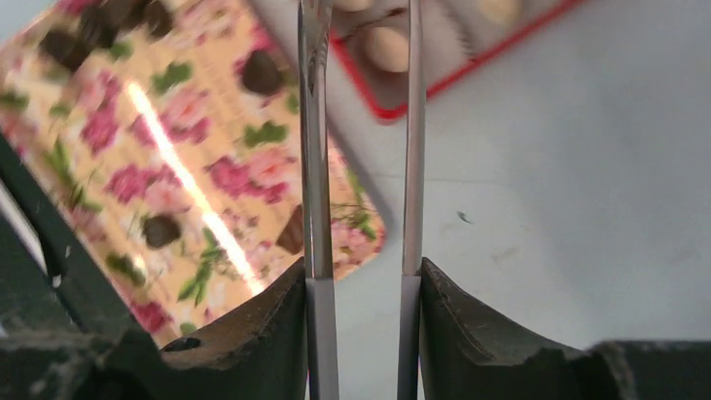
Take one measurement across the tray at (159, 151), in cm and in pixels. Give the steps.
Real span ≈ 21.9 cm
Edge pixels: (62, 215), (283, 58)
Apparent span = √((283 − 62)² + (215 − 58)²) = 271 px
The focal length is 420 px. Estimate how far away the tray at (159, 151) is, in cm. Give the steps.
Distance = focal length × real span / apparent span = 420 × 21.9 / 271 = 33.9 cm
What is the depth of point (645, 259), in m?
0.340
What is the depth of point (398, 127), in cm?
33.5
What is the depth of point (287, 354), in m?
0.099
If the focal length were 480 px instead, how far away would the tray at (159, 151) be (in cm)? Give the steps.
Distance = focal length × real span / apparent span = 480 × 21.9 / 271 = 38.8 cm
